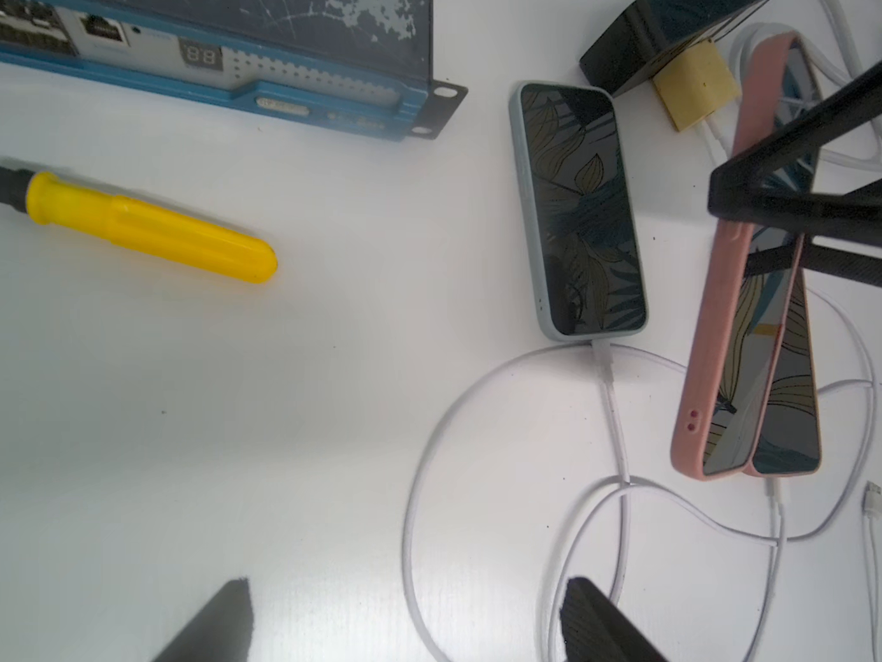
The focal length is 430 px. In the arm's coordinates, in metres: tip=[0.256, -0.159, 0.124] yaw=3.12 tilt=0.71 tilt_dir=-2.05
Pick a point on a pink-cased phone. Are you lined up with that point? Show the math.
Pink-cased phone: pixel (760, 88)
Where the gripper would land if it went straight down: (319, 506)
Error right in the picture ≈ 0.124 m
Error up in the picture ≈ 0.140 m
Picture right, in the arm's axes = (cos(yaw), sin(yaw)) = (cos(3.12), sin(3.12)) = (-1.000, 0.022)
Picture up, in the arm's axes = (-sin(yaw), cos(yaw)) = (-0.022, -1.000)
Move = error right × picture right + error up × picture up = 0.124 × (-1.000, 0.022) + 0.140 × (-0.022, -1.000) = (-0.127, -0.137) m
Goal = tip + move = (0.256, -0.159) + (-0.127, -0.137) = (0.129, -0.296) m
Length of the move = √((-0.127)² + (-0.137)²) = 0.187 m
Lined up (within 0.02 m)? 0.187 ≥ 0.02, so no
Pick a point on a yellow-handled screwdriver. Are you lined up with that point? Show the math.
Yellow-handled screwdriver: pixel (141, 225)
Where the gripper would land if it went straight down: (319, 506)
Error right in the picture ≈ -0.077 m
Error up in the picture ≈ 0.110 m
Picture right, in the arm's axes = (cos(yaw), sin(yaw)) = (cos(3.12), sin(3.12)) = (-1.000, 0.022)
Picture up, in the arm's axes = (-sin(yaw), cos(yaw)) = (-0.022, -1.000)
Move = error right × picture right + error up × picture up = -0.077 × (-1.000, 0.022) + 0.110 × (-0.022, -1.000) = (0.075, -0.112) m
Goal = tip + move = (0.256, -0.159) + (0.075, -0.112) = (0.331, -0.271) m
Length of the move = √(0.075² + (-0.112)²) = 0.135 m
Lined up (within 0.02 m)? 0.135 ≥ 0.02, so no
